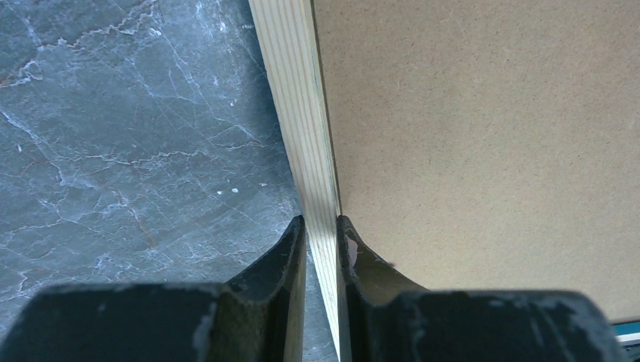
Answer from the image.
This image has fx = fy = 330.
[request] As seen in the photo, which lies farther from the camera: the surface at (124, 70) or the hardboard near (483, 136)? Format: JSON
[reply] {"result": "hardboard near (483, 136)"}
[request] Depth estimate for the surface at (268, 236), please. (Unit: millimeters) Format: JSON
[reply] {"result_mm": 176}
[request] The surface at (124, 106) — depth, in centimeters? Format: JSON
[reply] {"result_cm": 12.2}
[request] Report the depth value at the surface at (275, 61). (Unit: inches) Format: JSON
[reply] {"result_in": 4.2}
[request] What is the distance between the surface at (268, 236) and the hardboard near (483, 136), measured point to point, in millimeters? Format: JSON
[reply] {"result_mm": 117}
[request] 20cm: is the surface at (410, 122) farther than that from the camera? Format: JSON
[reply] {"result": false}
